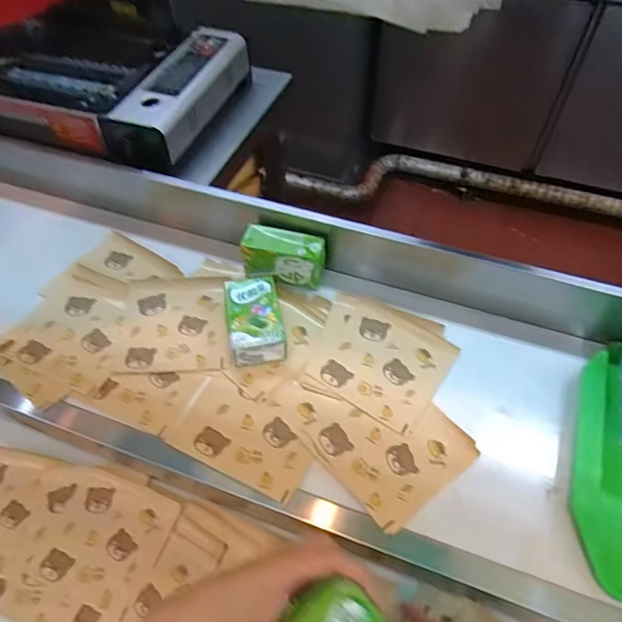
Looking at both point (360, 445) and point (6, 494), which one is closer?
point (360, 445)

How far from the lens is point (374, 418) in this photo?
57.6 cm

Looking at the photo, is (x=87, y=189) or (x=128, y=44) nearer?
(x=87, y=189)

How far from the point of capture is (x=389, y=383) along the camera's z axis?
1.981 feet

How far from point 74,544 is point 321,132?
64.60 inches

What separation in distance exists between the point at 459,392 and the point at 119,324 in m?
0.44

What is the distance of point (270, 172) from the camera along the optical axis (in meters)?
1.14

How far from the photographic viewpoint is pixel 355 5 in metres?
0.36

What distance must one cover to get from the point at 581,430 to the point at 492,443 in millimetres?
94

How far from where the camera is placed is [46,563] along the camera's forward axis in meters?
0.59

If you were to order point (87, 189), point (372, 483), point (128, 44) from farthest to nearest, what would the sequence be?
point (128, 44) → point (87, 189) → point (372, 483)

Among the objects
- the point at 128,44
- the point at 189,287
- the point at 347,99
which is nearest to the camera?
the point at 189,287

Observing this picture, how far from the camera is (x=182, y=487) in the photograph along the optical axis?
0.64 meters

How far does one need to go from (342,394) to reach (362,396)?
2.4cm

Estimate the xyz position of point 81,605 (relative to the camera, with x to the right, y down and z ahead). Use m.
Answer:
(-0.264, 0.338, 0.573)

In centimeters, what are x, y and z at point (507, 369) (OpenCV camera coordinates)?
(23.8, 7.1, 60.6)

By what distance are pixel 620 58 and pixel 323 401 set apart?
1553 millimetres

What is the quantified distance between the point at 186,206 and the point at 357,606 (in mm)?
992

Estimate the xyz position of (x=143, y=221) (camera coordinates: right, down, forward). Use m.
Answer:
(-0.379, -0.202, 1.135)

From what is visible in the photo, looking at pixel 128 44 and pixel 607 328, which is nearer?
pixel 607 328

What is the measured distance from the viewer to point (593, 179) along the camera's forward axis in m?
1.72

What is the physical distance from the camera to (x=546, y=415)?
0.58m

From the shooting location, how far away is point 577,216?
1907 millimetres
